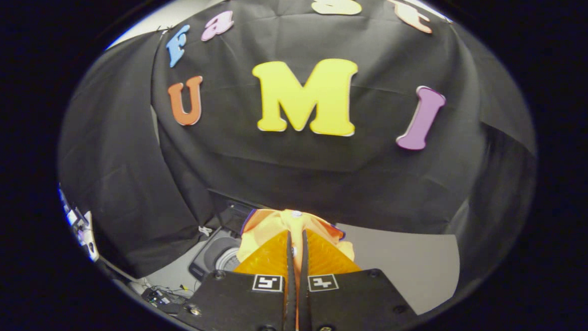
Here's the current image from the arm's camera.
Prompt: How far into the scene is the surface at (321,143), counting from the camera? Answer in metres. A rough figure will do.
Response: 0.57m.

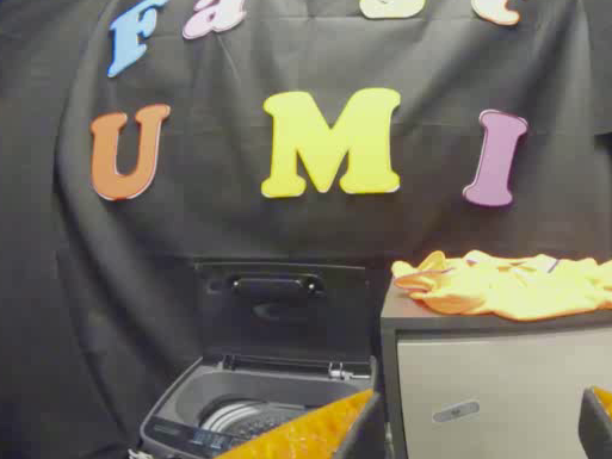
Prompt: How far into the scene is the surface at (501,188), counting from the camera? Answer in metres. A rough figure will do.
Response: 0.89m.

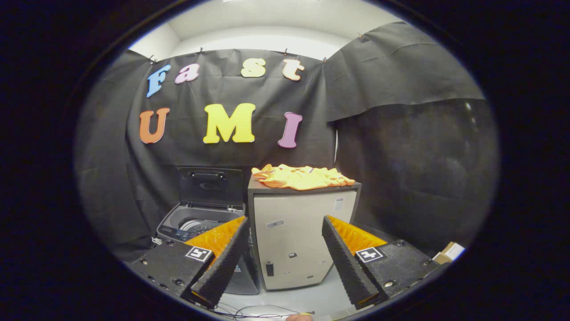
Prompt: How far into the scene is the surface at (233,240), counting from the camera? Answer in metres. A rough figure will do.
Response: 0.09m.

